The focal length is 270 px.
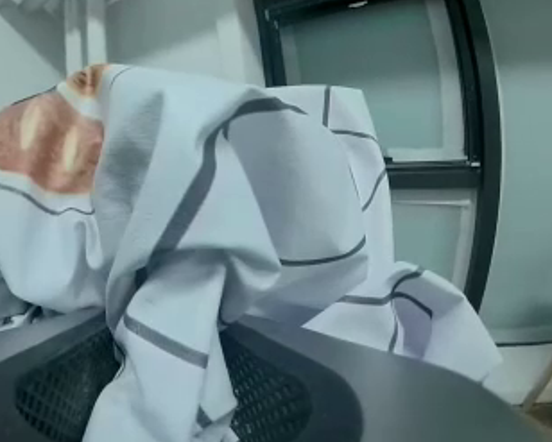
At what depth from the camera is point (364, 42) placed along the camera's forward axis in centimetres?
106.0

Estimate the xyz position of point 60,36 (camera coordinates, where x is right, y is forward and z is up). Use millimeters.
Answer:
(-1141, 950, 1041)

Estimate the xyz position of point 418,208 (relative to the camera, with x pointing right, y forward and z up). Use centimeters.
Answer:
(61.4, 121.3, 3.7)

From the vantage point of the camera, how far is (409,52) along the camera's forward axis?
104.0 cm

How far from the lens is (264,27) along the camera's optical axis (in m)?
1.056

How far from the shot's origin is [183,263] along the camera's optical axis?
0.267 ft

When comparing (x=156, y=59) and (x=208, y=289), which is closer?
(x=208, y=289)

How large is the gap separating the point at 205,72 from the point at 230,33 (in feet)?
0.606

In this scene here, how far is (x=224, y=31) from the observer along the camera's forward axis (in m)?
0.866

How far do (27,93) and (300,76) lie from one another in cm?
138.4

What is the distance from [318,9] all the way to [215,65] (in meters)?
0.535

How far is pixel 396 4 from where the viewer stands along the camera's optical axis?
0.972 m

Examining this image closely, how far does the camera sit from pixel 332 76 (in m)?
1.144

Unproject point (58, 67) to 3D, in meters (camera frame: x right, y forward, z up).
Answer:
(-1.145, 0.990, 0.845)

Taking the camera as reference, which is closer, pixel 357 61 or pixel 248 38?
pixel 248 38

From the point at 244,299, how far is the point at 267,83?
1214 millimetres

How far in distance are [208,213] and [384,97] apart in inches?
49.73

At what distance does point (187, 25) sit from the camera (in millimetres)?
893

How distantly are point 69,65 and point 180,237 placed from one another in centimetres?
137.3

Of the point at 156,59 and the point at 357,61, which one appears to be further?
the point at 357,61

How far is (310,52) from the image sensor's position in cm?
112.4
